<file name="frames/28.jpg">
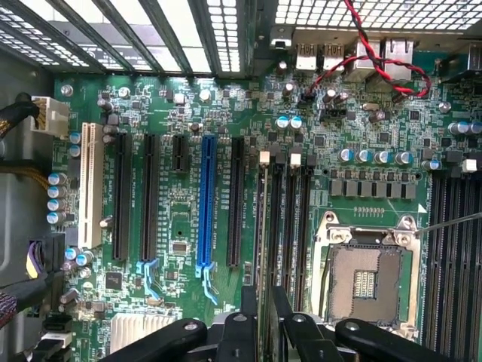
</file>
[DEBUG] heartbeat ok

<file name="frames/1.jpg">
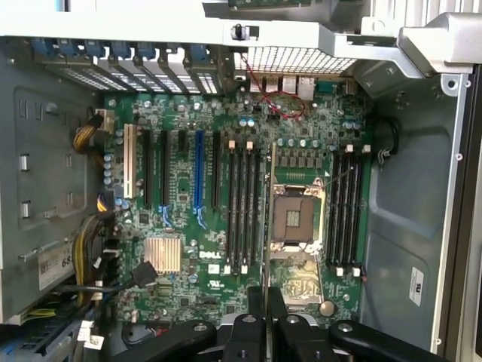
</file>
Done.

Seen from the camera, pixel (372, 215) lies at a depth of 354 mm.
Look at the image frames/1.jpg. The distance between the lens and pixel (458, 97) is 203 mm.
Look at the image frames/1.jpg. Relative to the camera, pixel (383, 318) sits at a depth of 315 mm.
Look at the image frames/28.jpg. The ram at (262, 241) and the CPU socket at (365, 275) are 87 mm apart.
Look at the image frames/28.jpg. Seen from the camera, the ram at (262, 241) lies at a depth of 185 mm.
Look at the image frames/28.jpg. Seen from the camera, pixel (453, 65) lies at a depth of 197 mm.
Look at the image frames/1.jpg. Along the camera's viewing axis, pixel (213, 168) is 347 mm out.
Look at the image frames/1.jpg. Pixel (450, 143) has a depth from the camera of 224 mm.
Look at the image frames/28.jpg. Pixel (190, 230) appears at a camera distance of 215 mm.
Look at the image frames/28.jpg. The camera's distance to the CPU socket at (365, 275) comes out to 212 mm.
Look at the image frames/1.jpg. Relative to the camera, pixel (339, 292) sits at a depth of 374 mm.
